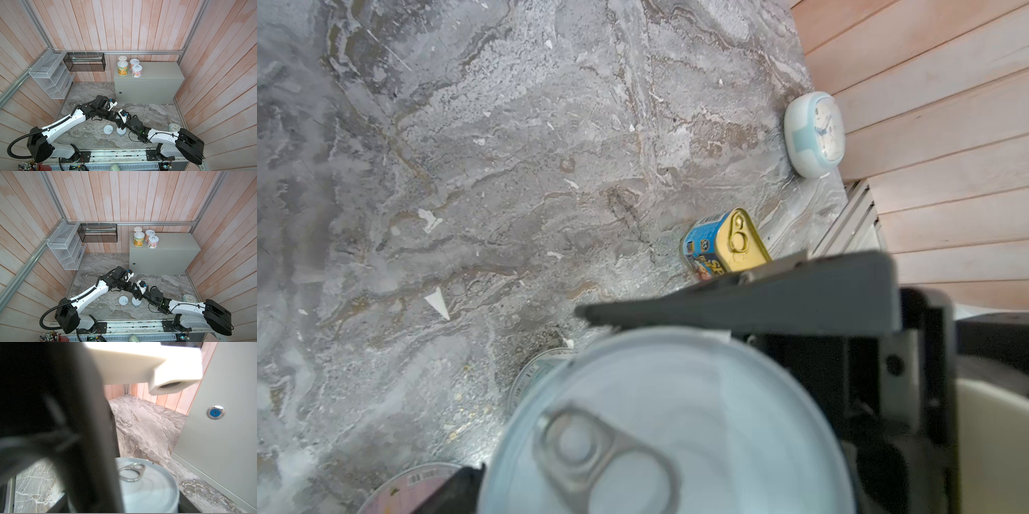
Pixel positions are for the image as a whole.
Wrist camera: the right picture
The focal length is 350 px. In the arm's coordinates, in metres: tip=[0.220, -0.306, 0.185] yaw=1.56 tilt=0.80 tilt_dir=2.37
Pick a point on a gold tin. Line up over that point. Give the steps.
Gold tin: at (727, 245)
Spot straight below the gripper: (490, 384)
Gap right in the picture ≈ 0.183 m
Gap up in the picture ≈ 0.100 m
Picture right, in the arm's axes = (cos(yaw), sin(yaw)) = (cos(1.56), sin(1.56)) = (0.011, 1.000)
Picture up, in the arm's axes = (-sin(yaw), cos(yaw)) = (-1.000, 0.011)
Move = gap right × picture right + gap up × picture up = 0.183 × (0.011, 1.000) + 0.100 × (-1.000, 0.011) = (-0.098, 0.184) m
New position = tip + move = (0.220, -0.306) + (-0.098, 0.184) = (0.122, -0.122) m
Length of the move = √((-0.098)² + 0.184²) = 0.208 m
Lined up already (within 0.02 m)? 0.208 ≥ 0.02, so no
